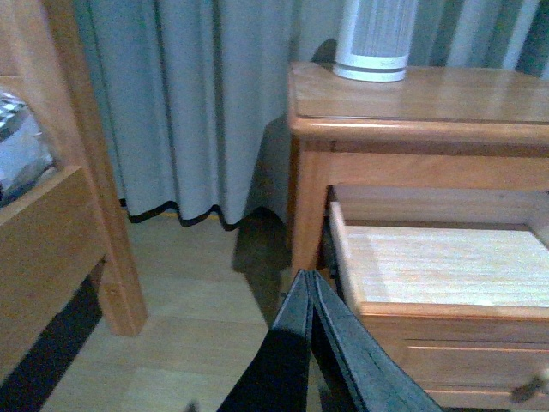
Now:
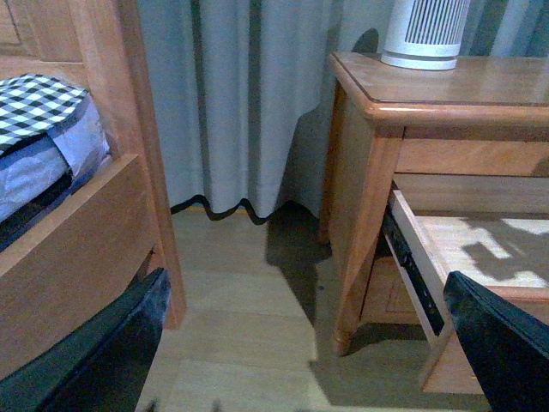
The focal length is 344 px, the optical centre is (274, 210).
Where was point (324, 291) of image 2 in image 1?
hidden
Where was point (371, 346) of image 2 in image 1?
hidden
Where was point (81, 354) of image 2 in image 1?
on the gripper
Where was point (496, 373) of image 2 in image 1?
on the gripper
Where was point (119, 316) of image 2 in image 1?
on the gripper
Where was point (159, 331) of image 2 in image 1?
on the gripper
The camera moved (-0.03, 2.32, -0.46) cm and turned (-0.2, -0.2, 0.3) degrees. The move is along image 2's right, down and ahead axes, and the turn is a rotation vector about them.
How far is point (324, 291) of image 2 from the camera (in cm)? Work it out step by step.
In image 1: hidden, so can't triangulate
Depth by eye: about 79.8 cm
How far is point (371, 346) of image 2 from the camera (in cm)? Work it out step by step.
In image 1: hidden, so can't triangulate
Depth by eye: about 67.1 cm
